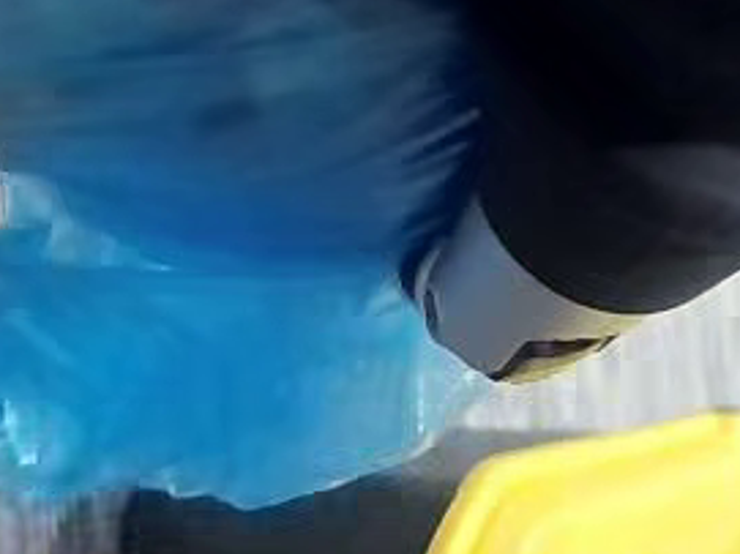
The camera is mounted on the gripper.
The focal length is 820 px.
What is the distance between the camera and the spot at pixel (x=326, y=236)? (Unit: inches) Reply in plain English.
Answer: The depth of the spot at pixel (x=326, y=236) is 4 inches.
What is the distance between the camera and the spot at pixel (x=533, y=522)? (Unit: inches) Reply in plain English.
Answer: The depth of the spot at pixel (x=533, y=522) is 15 inches.
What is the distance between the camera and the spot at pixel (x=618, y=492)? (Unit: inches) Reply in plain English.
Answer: The depth of the spot at pixel (x=618, y=492) is 16 inches.
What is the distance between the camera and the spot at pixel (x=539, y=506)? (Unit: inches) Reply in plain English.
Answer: The depth of the spot at pixel (x=539, y=506) is 15 inches.
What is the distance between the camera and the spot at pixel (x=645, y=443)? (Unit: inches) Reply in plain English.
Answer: The depth of the spot at pixel (x=645, y=443) is 17 inches.
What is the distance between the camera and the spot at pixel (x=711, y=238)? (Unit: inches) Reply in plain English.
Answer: The depth of the spot at pixel (x=711, y=238) is 3 inches.
